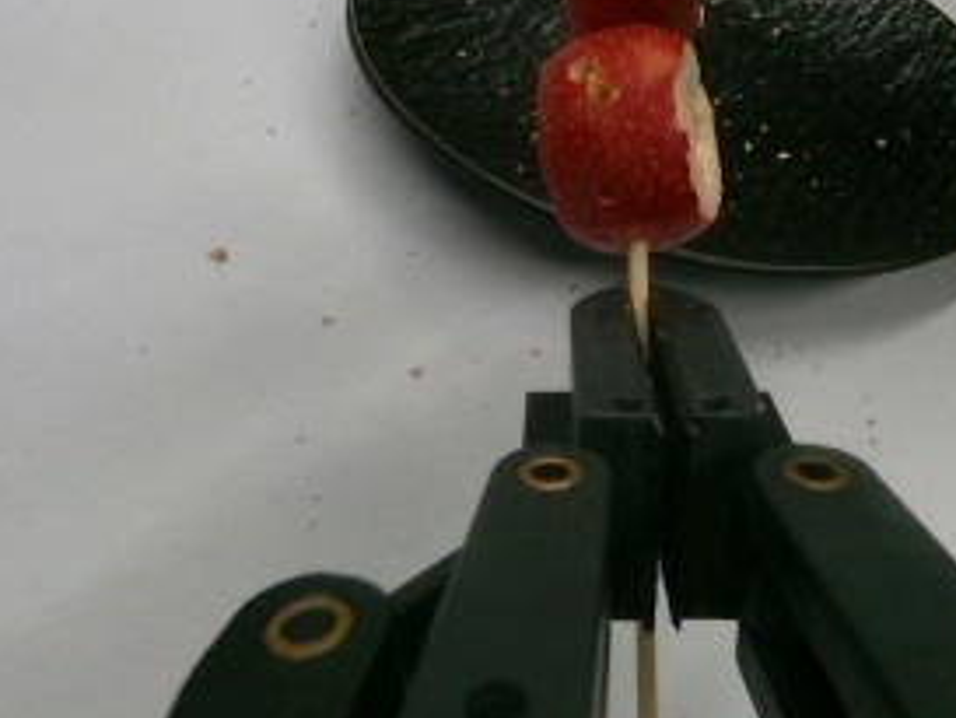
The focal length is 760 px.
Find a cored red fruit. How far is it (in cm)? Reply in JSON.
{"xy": [628, 159], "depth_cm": 8.3}
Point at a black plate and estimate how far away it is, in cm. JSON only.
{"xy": [866, 113], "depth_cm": 24.2}
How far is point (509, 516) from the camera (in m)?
0.064
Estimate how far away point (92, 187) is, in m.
0.184
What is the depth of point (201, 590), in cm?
12.9
